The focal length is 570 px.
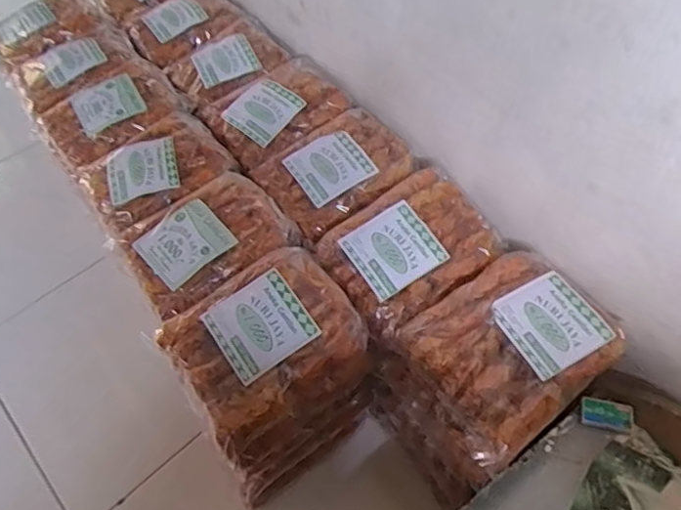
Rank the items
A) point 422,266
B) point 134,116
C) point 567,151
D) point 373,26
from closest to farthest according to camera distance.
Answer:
point 567,151
point 422,266
point 373,26
point 134,116

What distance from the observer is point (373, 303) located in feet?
2.224

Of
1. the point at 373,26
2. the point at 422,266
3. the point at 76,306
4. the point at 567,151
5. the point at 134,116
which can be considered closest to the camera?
the point at 567,151

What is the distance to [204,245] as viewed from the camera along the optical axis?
27.43 inches

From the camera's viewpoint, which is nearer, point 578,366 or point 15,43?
point 578,366

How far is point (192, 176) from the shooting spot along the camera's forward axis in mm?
794

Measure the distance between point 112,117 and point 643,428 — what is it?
819 millimetres

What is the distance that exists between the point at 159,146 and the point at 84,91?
22.1 cm

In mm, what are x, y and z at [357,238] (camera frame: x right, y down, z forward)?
(20, -20, 692)

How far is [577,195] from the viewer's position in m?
0.614

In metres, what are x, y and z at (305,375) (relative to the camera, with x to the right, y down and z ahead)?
(-0.038, 0.128, 0.612)

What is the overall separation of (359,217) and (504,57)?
24.8 centimetres

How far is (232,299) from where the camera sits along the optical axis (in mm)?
636

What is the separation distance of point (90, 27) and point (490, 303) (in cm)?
90.7

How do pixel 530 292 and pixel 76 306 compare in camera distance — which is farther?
pixel 76 306

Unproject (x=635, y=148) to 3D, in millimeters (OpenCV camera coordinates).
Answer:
(267, -97, 526)

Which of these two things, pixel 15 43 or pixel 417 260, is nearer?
pixel 417 260

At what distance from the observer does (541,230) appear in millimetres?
692

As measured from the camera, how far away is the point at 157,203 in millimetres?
761

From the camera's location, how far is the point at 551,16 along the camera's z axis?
0.524 metres

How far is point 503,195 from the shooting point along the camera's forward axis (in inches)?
28.13

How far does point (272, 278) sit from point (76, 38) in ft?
2.338
